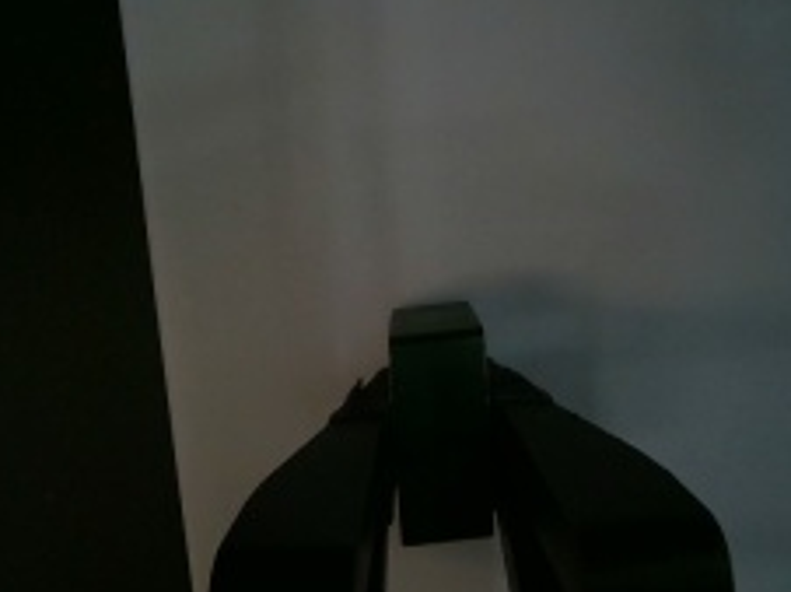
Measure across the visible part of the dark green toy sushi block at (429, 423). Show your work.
True size ≈ 2.0 cm
Opposite edges: (394, 425), (488, 422)
Size in the image = √((488 − 394)² + (425 − 422)²) = 94 px
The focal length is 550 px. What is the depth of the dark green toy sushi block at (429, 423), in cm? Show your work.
Distance = focal length × true size / size in the image = 550 × 2.0 / 94 = 11.7 cm
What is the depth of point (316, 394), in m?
0.15
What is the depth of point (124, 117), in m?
0.15
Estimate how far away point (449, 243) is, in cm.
14.6
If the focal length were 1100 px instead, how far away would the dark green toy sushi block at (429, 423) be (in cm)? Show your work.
Distance = focal length × true size / size in the image = 1100 × 2.0 / 94 = 23.4 cm
